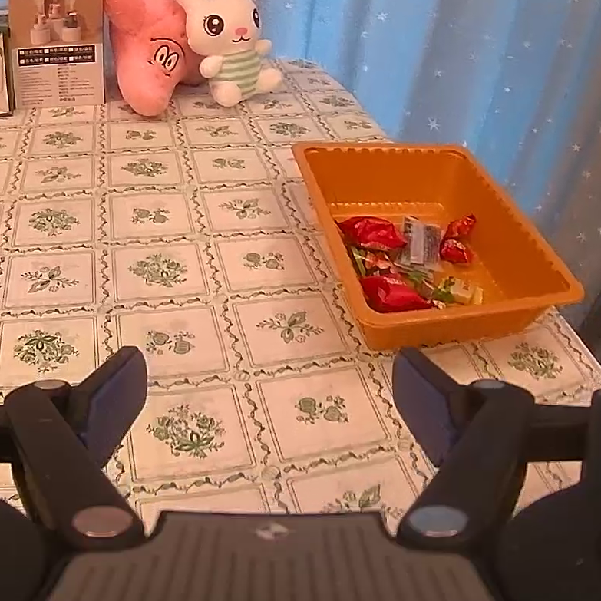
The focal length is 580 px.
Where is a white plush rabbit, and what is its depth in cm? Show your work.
Location: (223, 25)
Edge pixels: (192, 48), (259, 26)
Apparent span = √((259 − 192)² + (48 − 26)²) = 71 px
Physical span ≈ 10.2 cm
Depth = focal length × physical span / apparent span = 580 × 10.2 / 71 = 83.3 cm
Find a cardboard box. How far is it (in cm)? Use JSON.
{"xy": [57, 18], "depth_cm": 71.3}
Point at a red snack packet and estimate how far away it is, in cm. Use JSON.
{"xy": [372, 233], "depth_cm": 55.3}
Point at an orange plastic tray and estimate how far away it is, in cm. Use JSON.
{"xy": [437, 185], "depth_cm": 66.0}
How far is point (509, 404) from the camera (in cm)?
9.1
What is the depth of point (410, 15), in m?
1.046
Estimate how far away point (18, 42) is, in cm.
71.5
